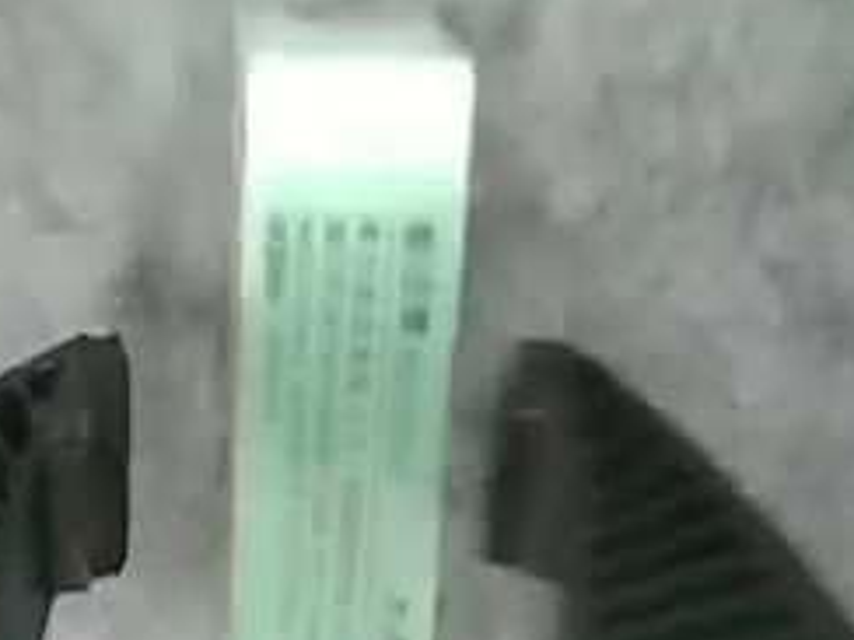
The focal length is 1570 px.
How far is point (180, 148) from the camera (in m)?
0.127
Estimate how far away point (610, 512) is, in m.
0.108
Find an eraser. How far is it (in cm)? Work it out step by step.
Pixel: (351, 340)
Edge pixels: (235, 407), (449, 411)
Size in the image = sqrt((449 - 235)**2 + (411 - 407)**2) = 214 px
Real size ~ 1.6 cm
Distance = focal length * real size / size in the image = 1570 * 1.6 / 214 = 11.7 cm
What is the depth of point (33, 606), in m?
0.108
